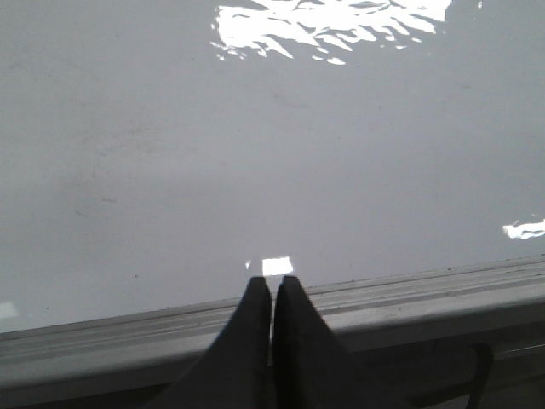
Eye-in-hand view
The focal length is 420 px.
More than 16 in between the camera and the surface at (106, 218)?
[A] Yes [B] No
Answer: [B] No
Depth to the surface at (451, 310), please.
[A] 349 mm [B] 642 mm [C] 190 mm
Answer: [C] 190 mm
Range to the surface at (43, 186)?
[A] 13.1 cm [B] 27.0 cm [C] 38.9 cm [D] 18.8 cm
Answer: [D] 18.8 cm
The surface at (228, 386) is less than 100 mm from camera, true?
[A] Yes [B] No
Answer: [A] Yes
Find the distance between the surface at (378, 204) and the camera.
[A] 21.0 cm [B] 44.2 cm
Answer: [A] 21.0 cm
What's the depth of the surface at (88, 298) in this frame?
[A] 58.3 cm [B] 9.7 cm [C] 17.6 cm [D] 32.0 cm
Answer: [C] 17.6 cm
